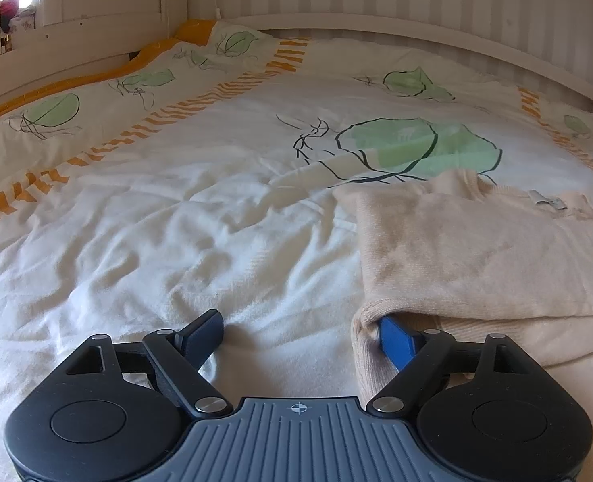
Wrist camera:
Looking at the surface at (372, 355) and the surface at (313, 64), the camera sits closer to the surface at (372, 355).
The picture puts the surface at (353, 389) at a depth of eleven centimetres.
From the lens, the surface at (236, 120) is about forty-two centimetres away.
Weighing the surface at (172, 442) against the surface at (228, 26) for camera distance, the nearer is the surface at (172, 442).
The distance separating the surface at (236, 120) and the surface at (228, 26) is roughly seventy-nine centimetres.
